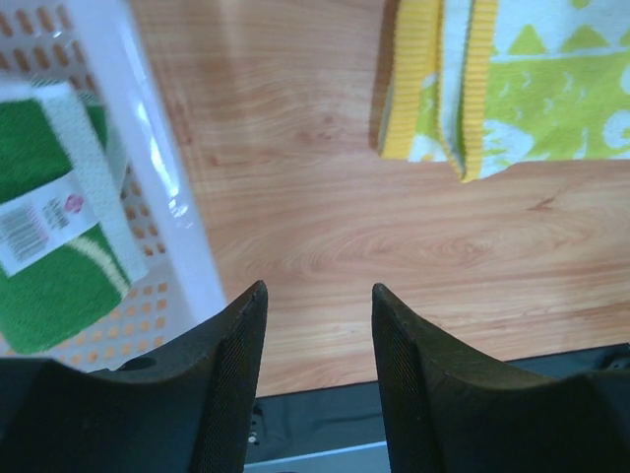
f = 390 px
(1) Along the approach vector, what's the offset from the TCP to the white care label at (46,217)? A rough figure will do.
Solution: 4 centimeters
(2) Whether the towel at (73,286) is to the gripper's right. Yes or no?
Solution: no
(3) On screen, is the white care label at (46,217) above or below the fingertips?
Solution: above
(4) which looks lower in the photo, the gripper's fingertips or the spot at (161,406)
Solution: the spot at (161,406)
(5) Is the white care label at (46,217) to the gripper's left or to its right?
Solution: left
